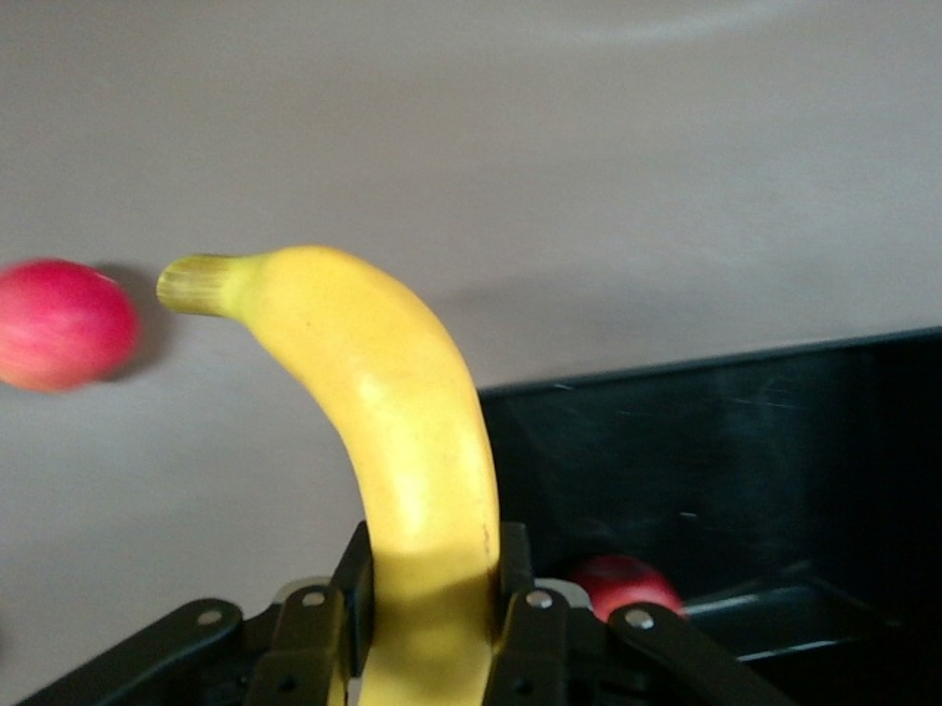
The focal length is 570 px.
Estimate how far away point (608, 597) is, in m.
0.34
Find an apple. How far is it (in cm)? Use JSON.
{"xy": [69, 324], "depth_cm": 30.1}
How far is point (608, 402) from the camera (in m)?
0.40
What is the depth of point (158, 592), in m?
0.37
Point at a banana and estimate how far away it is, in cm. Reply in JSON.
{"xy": [345, 327], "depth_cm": 13.7}
